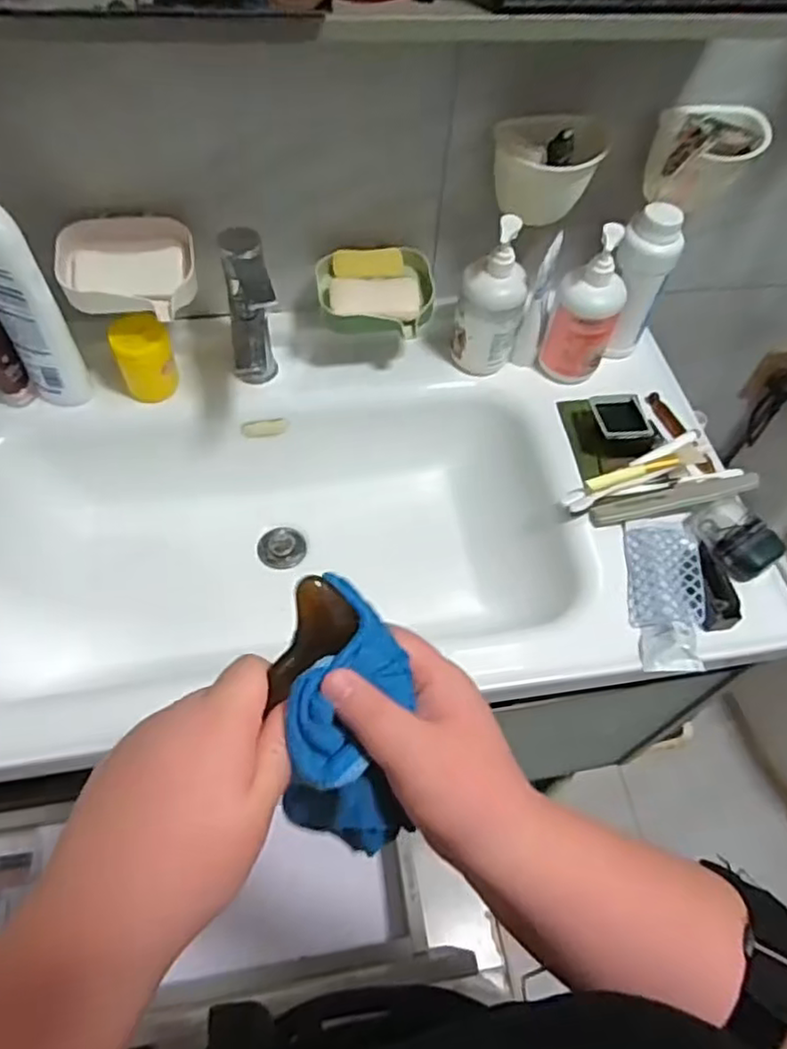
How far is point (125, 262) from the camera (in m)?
0.655
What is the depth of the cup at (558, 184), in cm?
68.6
